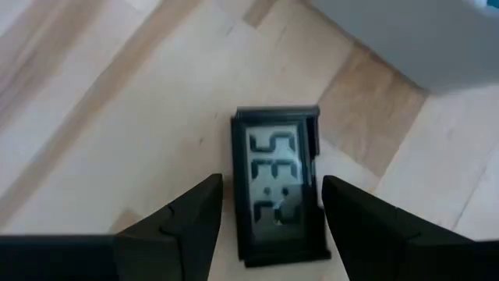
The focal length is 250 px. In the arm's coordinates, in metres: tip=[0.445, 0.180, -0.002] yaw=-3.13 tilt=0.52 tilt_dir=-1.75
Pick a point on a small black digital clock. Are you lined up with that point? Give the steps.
Small black digital clock: at (278, 183)
Going straight down, the gripper lands at: (274, 184)
Gap right in the picture ≈ 0.000 m
Gap up in the picture ≈ 0.001 m
Picture right, in the arm's axes = (cos(yaw), sin(yaw)) = (cos(-3.13), sin(-3.13)) = (-1.000, -0.012)
Picture up, in the arm's axes = (-sin(yaw), cos(yaw)) = (0.012, -1.000)
Move = gap right · picture right + gap up · picture up = 0.000 · (-1.000, -0.012) + 0.001 · (0.012, -1.000) = (0.000, -0.001) m
Goal = tip + move = (0.445, 0.180) + (0.000, -0.001) = (0.445, 0.179) m
Length of the move = √(0.000² + (-0.001)²) = 0.001 m
Lined up (within 0.02 m)? 0.001 < 0.02, so yes
